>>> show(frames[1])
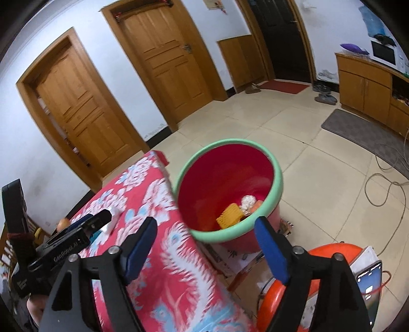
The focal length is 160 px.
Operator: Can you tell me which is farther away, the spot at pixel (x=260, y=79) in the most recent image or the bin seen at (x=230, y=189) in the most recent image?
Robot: The spot at pixel (x=260, y=79) in the most recent image.
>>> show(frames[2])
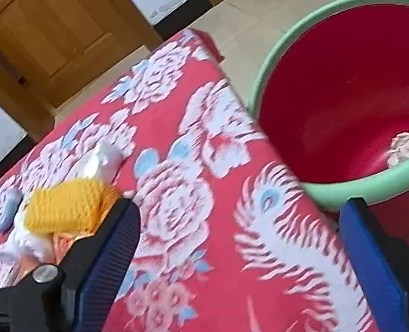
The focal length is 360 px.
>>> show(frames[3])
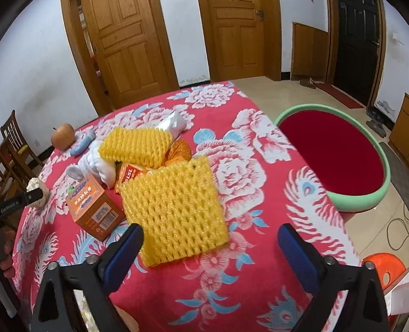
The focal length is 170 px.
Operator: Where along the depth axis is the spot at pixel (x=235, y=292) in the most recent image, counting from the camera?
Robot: Roughly 0.10 meters.
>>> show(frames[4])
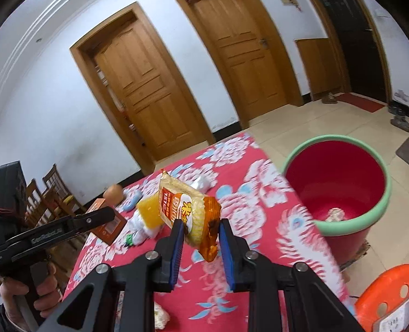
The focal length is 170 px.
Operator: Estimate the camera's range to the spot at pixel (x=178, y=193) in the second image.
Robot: Roughly 0.31 meters.
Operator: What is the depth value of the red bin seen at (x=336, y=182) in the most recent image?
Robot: Roughly 0.34 meters.
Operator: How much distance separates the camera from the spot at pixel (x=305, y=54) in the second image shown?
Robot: Roughly 0.39 meters.
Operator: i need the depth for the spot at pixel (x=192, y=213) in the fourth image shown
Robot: Roughly 0.11 meters.
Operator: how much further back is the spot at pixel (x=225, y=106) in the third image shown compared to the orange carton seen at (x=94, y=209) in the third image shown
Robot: Roughly 0.17 meters.
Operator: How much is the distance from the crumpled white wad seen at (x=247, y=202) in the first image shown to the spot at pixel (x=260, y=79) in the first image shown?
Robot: Roughly 2.54 meters.
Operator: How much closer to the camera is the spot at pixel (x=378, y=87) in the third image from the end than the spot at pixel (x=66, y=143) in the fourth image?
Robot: 1.24 meters.
